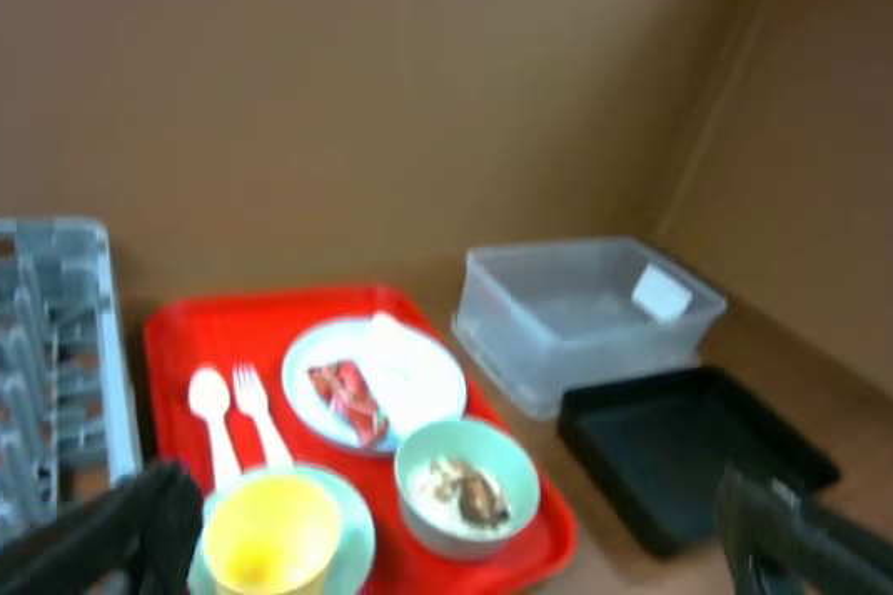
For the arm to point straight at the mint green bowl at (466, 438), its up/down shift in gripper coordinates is 26 cm down.
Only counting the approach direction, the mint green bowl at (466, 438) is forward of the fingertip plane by 31 cm.
